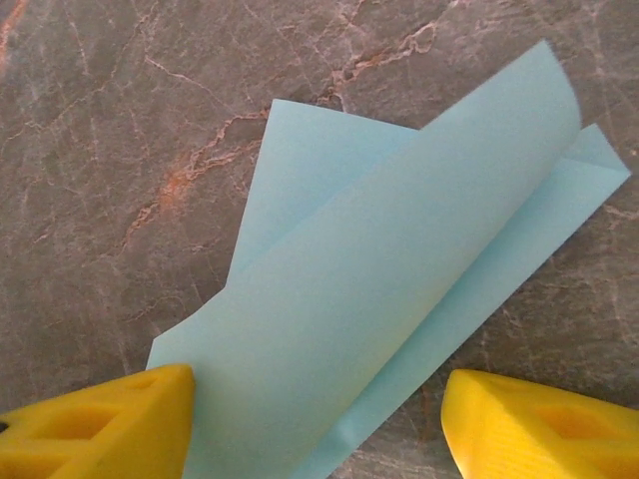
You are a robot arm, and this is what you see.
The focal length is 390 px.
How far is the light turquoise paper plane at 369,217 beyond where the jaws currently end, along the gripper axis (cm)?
Still 1.4 cm.
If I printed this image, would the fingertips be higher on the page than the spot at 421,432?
Yes.
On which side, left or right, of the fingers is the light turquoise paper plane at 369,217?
For the light turquoise paper plane at 369,217, it's right.
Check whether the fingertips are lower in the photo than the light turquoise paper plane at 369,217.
Yes.
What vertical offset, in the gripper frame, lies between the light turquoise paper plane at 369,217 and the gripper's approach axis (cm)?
Target offset 3.7 cm up.
